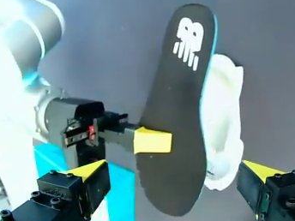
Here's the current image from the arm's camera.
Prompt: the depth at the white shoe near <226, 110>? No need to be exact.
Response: 30 cm, roughly.

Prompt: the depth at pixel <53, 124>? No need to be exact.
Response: 23 cm, roughly.

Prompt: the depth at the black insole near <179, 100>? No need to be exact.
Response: 19 cm, roughly.

